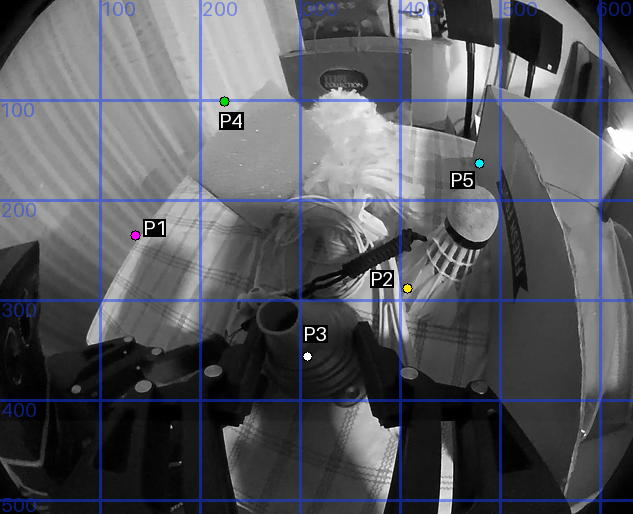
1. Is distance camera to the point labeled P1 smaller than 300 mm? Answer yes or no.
No
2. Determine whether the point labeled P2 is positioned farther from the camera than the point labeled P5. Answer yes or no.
No
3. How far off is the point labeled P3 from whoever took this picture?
Roughly 107 mm from the viewpoint.
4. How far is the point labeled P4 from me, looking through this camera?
Its depth is about 335 mm.
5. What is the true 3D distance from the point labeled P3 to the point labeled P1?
Roughly 508 mm.
